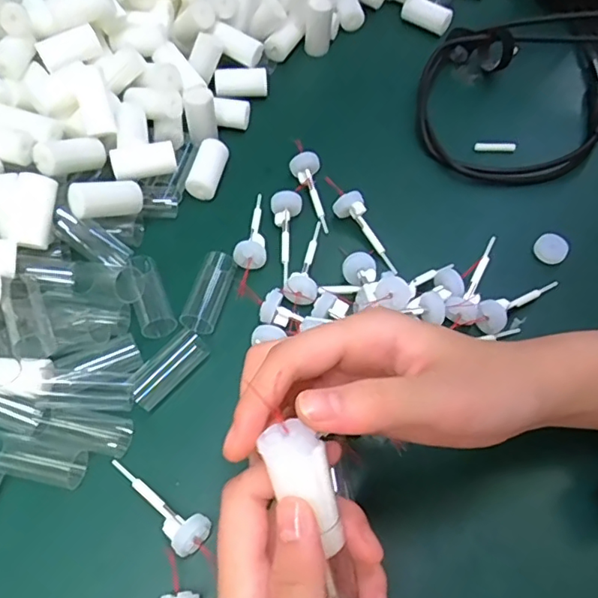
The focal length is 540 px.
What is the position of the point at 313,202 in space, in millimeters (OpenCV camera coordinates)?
(10, -67, 386)

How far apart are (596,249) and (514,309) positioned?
0.260ft

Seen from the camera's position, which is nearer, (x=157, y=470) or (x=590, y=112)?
(x=157, y=470)

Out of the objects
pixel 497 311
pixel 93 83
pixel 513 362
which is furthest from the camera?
pixel 93 83

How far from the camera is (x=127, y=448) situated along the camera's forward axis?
0.290m

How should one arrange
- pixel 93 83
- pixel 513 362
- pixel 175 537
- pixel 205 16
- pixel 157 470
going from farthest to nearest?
pixel 205 16, pixel 93 83, pixel 157 470, pixel 175 537, pixel 513 362

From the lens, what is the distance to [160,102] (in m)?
0.389

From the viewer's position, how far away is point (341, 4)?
19.30 inches

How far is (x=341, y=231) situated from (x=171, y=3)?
24.1cm

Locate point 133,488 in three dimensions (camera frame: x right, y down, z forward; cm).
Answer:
(-8.7, 10.0, 28.1)

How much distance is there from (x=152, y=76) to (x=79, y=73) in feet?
0.172

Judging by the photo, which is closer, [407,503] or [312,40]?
[407,503]

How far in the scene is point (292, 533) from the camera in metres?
0.176

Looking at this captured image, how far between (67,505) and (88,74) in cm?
26.7

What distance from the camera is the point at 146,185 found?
0.374m

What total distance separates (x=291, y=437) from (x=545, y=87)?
41.2cm

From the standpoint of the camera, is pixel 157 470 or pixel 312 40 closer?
pixel 157 470

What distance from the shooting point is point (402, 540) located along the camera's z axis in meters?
0.272

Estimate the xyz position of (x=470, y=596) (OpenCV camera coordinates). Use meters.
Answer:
(0.085, 0.147, 0.259)

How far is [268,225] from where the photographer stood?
371 mm

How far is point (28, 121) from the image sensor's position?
349mm

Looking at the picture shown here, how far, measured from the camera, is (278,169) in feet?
1.344

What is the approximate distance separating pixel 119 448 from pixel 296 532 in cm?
14.9
